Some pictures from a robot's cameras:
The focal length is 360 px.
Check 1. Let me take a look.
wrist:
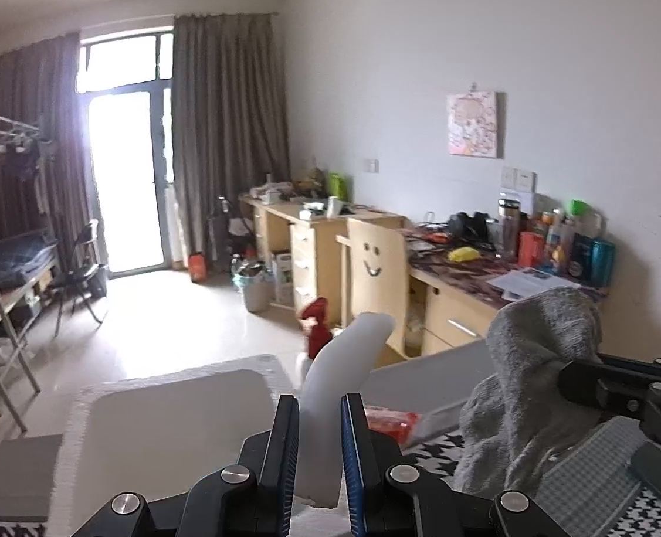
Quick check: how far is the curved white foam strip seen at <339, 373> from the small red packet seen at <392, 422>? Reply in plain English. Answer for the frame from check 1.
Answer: Straight-line distance, the curved white foam strip seen at <339, 373> to the small red packet seen at <392, 422>: 29.7 cm.
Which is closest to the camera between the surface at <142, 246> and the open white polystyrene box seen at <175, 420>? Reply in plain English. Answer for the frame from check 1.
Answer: Of the open white polystyrene box seen at <175, 420> and the surface at <142, 246>, the one nearer the lens is the open white polystyrene box seen at <175, 420>.
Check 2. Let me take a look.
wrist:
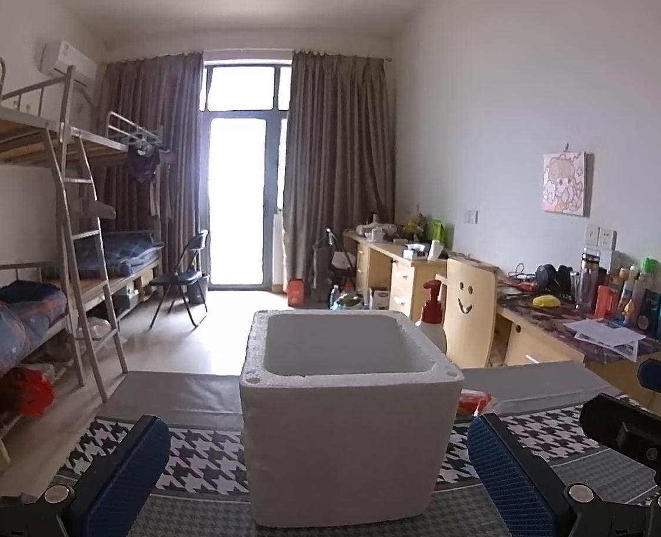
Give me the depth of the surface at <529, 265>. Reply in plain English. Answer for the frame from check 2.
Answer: In camera coordinates, the surface at <529, 265> has a depth of 171.7 cm.
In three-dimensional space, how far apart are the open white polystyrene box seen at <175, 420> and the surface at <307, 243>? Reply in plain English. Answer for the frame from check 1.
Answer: A straight line from the open white polystyrene box seen at <175, 420> to the surface at <307, 243> would be 168.1 cm long.
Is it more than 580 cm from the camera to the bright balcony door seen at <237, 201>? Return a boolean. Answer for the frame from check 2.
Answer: false
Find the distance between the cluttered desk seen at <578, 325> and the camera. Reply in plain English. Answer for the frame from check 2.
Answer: Along the camera's viewing axis, the cluttered desk seen at <578, 325> is 92.4 cm out.
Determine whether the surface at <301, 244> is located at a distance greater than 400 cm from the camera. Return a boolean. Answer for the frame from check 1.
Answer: false
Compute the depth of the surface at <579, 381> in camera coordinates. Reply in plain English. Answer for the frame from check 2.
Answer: From the lens, the surface at <579, 381> is about 56.9 cm away.
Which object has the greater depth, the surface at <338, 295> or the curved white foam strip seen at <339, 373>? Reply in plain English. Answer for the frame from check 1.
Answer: Comparing the surface at <338, 295> with the curved white foam strip seen at <339, 373>, the object at greater depth is the surface at <338, 295>.
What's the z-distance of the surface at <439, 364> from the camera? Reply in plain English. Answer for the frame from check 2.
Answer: From where the picture was taken, the surface at <439, 364> is about 28.2 cm away.
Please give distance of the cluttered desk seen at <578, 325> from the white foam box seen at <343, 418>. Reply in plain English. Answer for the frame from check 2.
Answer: A straight line from the cluttered desk seen at <578, 325> to the white foam box seen at <343, 418> would be 102.3 cm long.
